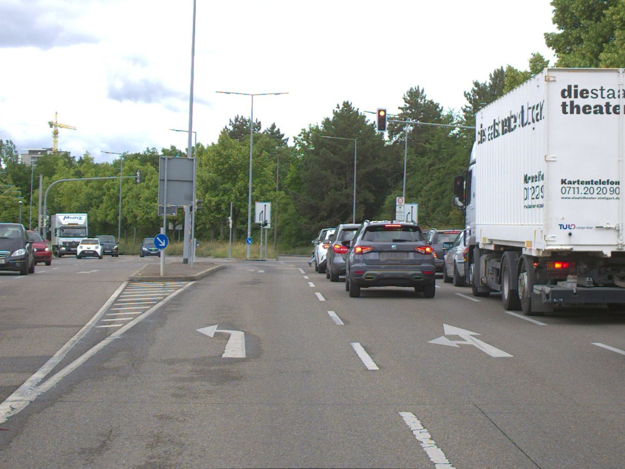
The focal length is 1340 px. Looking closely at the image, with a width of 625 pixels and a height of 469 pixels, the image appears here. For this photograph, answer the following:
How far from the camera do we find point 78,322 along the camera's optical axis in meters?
19.4

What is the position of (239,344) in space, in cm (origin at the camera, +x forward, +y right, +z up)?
(1624, -89, -132)

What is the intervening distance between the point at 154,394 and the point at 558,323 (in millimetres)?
10087

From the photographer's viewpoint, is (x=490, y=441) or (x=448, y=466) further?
(x=490, y=441)

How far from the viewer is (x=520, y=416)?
10360 mm

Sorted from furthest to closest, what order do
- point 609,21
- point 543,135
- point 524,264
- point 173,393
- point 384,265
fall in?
point 609,21, point 384,265, point 524,264, point 543,135, point 173,393

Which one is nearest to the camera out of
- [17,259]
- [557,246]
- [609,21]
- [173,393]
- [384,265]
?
[173,393]

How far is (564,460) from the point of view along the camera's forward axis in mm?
8410

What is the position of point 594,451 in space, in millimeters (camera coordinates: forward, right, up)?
(8722, 1836, -1405)

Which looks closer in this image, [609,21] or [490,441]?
[490,441]

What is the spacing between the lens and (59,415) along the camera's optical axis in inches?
399

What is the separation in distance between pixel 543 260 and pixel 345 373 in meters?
8.74

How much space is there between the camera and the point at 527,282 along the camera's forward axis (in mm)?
22227

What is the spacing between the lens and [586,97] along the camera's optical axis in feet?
62.5

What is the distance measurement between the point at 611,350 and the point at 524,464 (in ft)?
25.6

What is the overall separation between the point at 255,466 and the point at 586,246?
11761mm

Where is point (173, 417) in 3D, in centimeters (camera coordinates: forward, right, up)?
(1015, -105, -138)

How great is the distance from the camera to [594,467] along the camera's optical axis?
812cm

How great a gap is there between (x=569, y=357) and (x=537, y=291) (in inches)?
262

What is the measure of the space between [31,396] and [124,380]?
1340 mm

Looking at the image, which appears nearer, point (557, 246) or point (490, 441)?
point (490, 441)

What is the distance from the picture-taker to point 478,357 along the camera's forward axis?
14.9 m

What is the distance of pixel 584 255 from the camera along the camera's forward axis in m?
20.1
